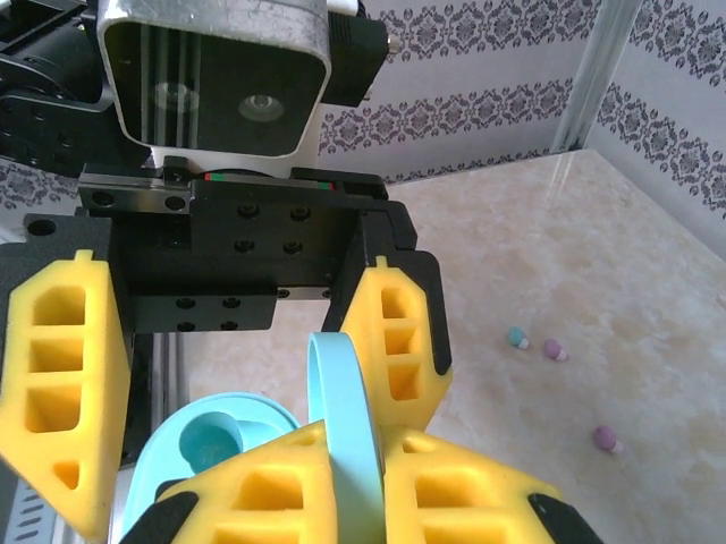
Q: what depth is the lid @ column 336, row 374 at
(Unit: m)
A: 0.083 metres
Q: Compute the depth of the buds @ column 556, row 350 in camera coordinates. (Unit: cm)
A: 49.5 centimetres
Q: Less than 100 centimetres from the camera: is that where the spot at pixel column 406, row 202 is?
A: Yes
